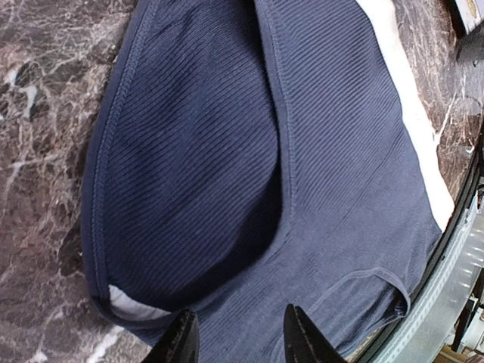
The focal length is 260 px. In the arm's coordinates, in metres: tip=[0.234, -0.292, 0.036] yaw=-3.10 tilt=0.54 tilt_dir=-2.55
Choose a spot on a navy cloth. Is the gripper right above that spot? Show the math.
Navy cloth: pixel (254, 185)
Going straight down, the gripper lands at: (220, 295)
Offset right in the picture: about 0.018 m
Offset up in the picture: about 0.049 m
Picture right, in the arm's axes = (cos(yaw), sin(yaw)) = (cos(-3.10), sin(-3.10)) = (-0.999, -0.042)
Picture up, in the arm's axes = (-sin(yaw), cos(yaw)) = (0.042, -0.999)
Move = offset right * picture right + offset up * picture up = 0.018 * (-0.999, -0.042) + 0.049 * (0.042, -0.999) = (-0.016, -0.050) m
New position = tip + move = (0.234, -0.292) + (-0.016, -0.050) = (0.218, -0.342) m
Distance to move = sqrt((-0.016)^2 + (-0.050)^2) = 0.052 m
Lined up (within 0.02 m)? 0.052 >= 0.02, so no
